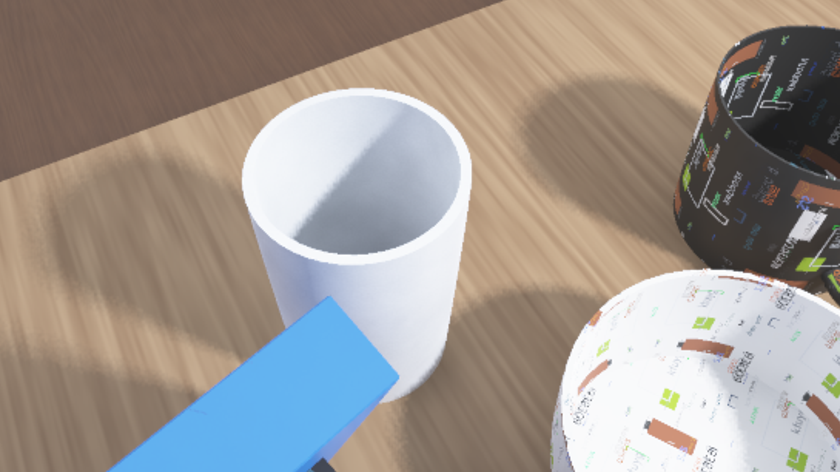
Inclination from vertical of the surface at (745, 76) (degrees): 0
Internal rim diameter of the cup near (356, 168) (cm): 7.2
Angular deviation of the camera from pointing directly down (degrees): 36
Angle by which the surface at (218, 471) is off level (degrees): 17
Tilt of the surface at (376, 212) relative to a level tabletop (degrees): 87
